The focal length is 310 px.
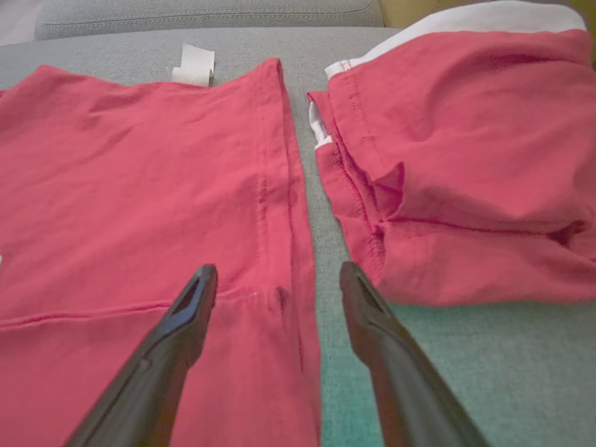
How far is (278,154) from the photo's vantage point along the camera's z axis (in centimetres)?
18.1

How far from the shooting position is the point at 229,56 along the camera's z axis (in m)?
0.263

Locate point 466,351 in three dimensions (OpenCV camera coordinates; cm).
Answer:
(7.1, 5.5, 13.1)

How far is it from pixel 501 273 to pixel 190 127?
18.5 centimetres

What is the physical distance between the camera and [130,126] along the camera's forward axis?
0.192m

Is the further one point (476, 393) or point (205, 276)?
point (476, 393)

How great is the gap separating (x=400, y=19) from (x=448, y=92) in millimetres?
399

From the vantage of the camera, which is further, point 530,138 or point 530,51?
point 530,51

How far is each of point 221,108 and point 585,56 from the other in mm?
227

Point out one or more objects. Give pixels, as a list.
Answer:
- white band [492, 17]

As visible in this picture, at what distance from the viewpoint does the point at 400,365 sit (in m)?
0.070

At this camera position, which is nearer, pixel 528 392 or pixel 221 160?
pixel 528 392

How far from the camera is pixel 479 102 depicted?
168 millimetres

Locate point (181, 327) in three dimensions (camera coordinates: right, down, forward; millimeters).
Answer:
(-30, 26, 74)

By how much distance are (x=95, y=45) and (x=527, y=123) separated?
34.0 cm

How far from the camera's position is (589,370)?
0.432 ft

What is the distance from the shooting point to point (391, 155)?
169mm

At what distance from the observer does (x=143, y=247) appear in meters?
0.143
